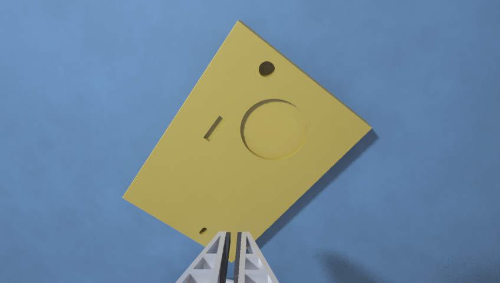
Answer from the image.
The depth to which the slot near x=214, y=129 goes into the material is 3 millimetres.
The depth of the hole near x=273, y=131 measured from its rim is 4 millimetres.
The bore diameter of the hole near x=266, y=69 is 12 millimetres.
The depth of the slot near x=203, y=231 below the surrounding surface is 7 millimetres.
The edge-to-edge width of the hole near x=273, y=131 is 54 millimetres.
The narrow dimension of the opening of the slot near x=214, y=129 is 6 millimetres.
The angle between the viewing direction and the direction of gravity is 25 degrees.
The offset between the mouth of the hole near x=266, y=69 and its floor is 14 millimetres.
